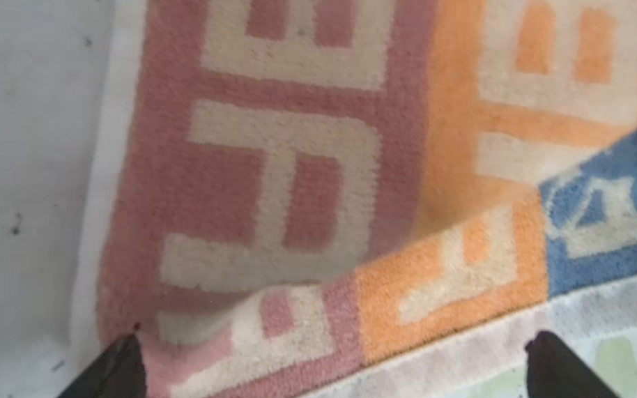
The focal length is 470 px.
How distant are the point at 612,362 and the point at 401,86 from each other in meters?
0.142

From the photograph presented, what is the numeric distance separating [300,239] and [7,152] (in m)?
0.066

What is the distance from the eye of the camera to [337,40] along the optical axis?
0.105 meters

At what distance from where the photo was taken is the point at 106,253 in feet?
0.372

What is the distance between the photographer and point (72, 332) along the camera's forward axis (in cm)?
11.7

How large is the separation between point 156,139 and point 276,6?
0.127 ft

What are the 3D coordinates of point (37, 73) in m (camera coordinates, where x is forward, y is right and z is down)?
(0.097, -0.058, -0.025)

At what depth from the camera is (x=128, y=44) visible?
10.1 cm

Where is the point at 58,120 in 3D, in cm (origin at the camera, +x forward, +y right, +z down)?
(10.1, -5.5, -1.6)

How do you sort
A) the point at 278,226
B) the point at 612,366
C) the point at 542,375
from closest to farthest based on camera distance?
the point at 542,375 < the point at 278,226 < the point at 612,366

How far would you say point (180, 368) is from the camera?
12.4cm

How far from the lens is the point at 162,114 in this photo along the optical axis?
0.348 feet

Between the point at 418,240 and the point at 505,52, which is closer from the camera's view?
the point at 505,52

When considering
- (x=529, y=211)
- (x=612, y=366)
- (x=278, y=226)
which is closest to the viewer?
(x=278, y=226)

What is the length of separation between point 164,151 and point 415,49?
2.45 inches

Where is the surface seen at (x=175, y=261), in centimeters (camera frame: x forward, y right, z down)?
(11.6, -3.3, 1.2)

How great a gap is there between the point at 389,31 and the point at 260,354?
0.083 meters

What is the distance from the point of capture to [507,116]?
0.376 feet

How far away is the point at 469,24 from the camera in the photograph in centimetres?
10.4

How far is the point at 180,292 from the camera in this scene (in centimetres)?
11.9

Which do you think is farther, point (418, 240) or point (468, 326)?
point (468, 326)

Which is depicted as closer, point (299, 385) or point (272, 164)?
point (272, 164)
